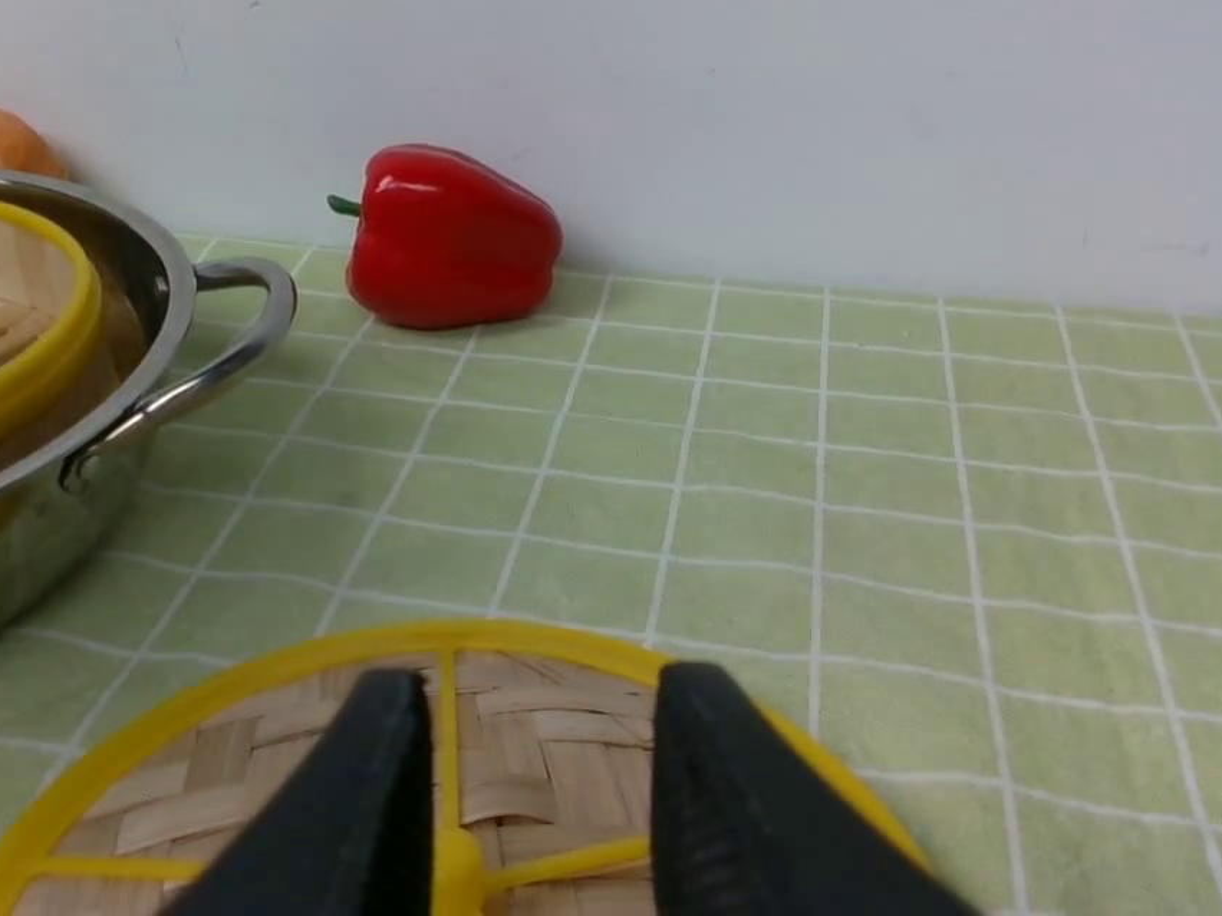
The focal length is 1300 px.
The estimated width of the red bell pepper is 0.08 m.
